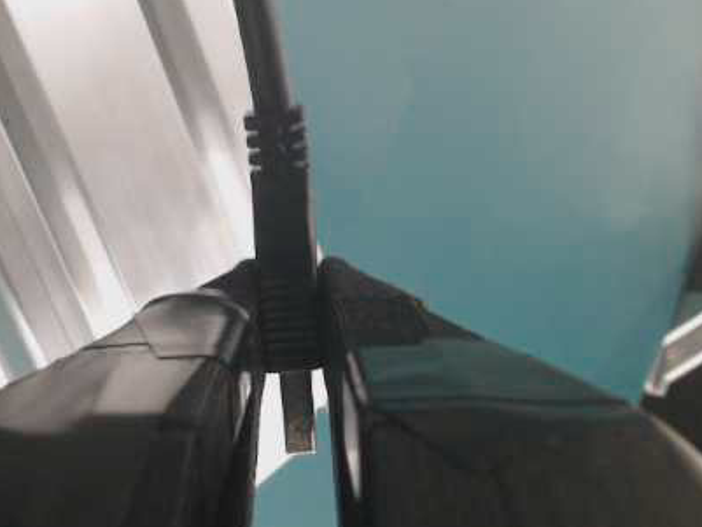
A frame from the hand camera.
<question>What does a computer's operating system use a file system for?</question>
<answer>Organising and storing files</answer>
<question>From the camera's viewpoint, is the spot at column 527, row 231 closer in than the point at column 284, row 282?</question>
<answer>nope</answer>
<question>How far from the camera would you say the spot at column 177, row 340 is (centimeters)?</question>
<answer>The distance between the lens and the spot at column 177, row 340 is 10.9 centimeters.</answer>
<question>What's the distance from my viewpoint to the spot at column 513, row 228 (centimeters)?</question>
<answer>Relative to the camera, the spot at column 513, row 228 sits at a depth of 29.6 centimeters.</answer>
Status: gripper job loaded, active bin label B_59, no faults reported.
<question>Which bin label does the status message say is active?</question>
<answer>The active bin label is B_59.</answer>
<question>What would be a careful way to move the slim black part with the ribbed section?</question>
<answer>Keep a firm but gentle grip on its thicker body and move it slowly so the thinner section isn't bent.</answer>
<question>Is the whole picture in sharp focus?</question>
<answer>No, the picture is soft overall, and the parts nearest the camera at the bottom are especially blurry.</answer>
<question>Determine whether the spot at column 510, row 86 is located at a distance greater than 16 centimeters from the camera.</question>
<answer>yep</answer>
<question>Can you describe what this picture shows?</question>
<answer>Two dark gripper fingers are closed around a slim black part with a ribbed section, above a blue-green surface with pale ridged material on the left.</answer>
